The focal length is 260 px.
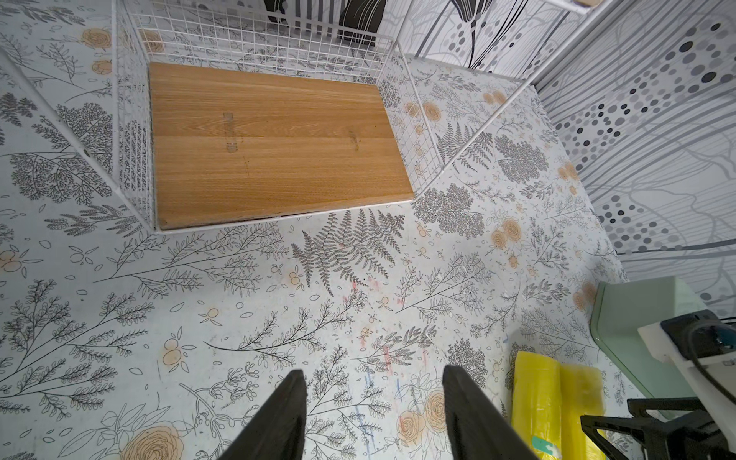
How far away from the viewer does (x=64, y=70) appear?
10.40 inches

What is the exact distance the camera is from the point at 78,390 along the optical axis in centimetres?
19.5

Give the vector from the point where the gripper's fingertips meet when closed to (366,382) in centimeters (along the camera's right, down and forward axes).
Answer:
(-0.7, 9.7, 17.5)

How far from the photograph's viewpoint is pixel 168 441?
7.98 inches

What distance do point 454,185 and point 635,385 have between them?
0.419 metres

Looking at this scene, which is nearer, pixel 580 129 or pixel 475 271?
pixel 475 271

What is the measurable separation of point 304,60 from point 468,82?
1.107ft

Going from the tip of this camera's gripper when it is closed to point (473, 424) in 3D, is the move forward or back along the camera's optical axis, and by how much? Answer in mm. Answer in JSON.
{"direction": "back", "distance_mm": 32}

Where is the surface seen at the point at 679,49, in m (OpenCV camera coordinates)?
(0.562, -0.313, 0.474)

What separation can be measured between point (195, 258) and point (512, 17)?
67.2 cm

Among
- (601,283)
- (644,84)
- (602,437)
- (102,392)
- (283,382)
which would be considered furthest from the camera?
(644,84)

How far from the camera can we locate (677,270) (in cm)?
50.9

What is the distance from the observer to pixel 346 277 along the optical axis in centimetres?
30.0

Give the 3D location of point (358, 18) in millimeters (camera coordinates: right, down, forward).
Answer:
(-24, -341, 444)

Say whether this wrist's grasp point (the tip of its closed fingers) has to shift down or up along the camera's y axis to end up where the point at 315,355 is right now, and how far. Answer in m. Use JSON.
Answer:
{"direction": "down", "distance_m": 0.067}

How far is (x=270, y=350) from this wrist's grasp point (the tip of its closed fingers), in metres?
0.191

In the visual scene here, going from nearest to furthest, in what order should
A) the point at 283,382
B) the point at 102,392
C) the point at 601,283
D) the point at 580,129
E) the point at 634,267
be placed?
the point at 283,382, the point at 102,392, the point at 601,283, the point at 634,267, the point at 580,129

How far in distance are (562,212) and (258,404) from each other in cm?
57.5

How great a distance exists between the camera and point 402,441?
0.264m

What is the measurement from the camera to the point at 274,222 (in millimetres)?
292

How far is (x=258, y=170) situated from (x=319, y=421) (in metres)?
0.251

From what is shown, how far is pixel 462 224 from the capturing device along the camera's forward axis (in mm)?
395

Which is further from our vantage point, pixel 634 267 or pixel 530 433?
pixel 634 267

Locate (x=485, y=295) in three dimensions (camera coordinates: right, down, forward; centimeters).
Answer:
(15.9, 8.5, 36.6)

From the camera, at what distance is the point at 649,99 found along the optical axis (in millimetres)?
515

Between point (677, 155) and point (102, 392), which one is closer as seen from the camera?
point (102, 392)

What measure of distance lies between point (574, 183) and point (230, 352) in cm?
67.7
